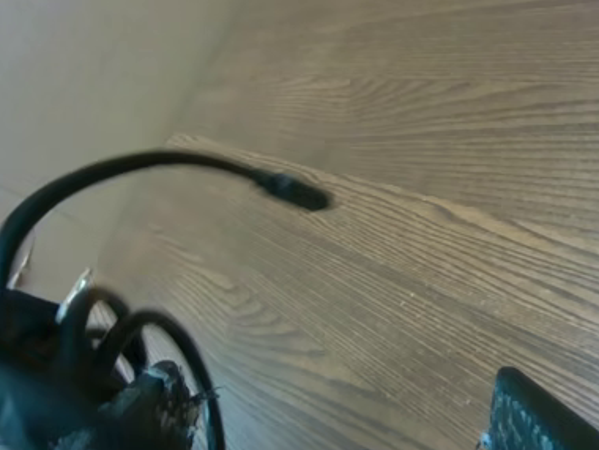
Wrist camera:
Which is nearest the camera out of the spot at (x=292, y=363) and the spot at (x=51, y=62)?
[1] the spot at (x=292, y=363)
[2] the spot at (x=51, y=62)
1
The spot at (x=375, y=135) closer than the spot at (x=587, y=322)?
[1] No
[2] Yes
1
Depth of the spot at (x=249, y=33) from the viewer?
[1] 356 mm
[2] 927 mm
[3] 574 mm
2
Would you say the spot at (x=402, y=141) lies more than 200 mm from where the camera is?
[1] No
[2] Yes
2
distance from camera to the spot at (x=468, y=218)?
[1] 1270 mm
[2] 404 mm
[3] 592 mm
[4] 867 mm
2
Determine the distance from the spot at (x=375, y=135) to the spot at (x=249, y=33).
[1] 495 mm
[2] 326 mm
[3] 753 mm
1
